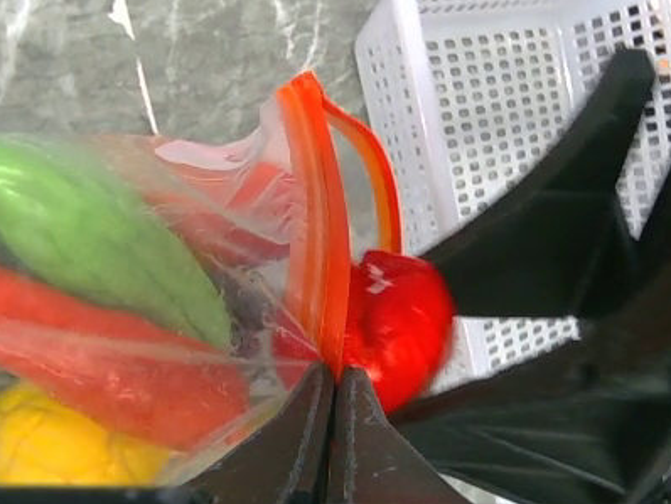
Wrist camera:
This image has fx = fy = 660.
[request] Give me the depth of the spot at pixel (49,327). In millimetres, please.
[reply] 210 millimetres.
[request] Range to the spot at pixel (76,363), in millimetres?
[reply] 205 millimetres.
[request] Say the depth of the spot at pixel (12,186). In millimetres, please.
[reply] 223 millimetres.
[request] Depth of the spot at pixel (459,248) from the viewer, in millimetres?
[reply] 214 millimetres.
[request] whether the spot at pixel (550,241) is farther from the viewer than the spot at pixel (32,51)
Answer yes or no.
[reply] No.
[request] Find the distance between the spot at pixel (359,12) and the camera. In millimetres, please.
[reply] 432 millimetres.
